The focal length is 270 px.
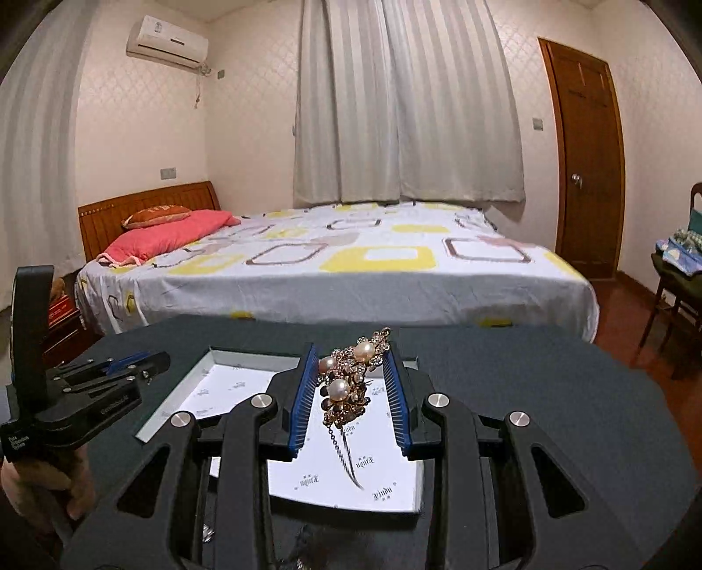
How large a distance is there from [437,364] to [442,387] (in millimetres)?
52

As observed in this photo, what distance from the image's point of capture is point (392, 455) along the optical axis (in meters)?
0.233

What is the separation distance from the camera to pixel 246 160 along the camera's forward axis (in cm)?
195.1

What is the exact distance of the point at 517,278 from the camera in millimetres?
461

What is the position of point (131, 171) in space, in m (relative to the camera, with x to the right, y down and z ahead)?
(-1.509, -0.764, 1.279)

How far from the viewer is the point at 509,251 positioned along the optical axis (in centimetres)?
62.3

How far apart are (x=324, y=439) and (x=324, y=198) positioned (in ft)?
5.953

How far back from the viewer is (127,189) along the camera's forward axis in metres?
1.278

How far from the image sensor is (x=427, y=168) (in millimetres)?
1625

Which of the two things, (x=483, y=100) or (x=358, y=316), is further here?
(x=483, y=100)

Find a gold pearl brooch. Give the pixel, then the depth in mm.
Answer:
[351, 381], 119 mm

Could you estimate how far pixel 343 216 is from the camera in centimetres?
140.0

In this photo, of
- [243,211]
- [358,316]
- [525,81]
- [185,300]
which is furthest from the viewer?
[243,211]

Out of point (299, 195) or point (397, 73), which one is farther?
point (299, 195)

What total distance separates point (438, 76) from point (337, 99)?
28.28 inches

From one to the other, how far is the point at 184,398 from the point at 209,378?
0.058 meters

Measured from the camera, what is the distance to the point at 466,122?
144.7 cm

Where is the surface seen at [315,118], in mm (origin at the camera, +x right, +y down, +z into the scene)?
(-255, -1175, 1664)
